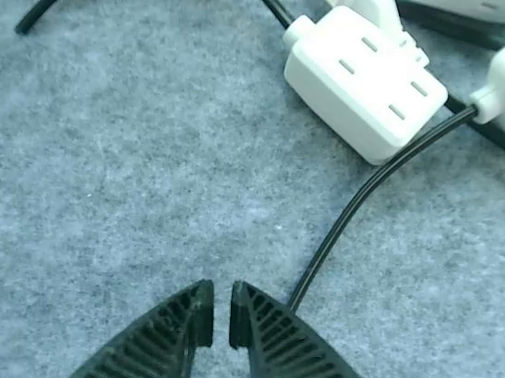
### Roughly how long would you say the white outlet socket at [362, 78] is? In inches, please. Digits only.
2.2

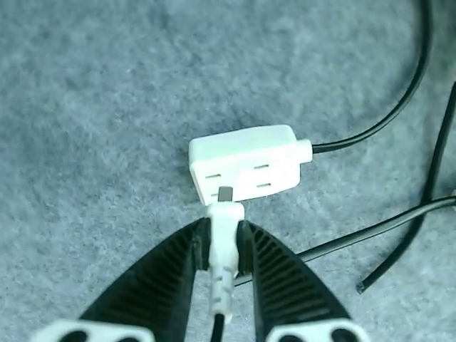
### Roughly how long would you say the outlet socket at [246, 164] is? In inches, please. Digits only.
2.2

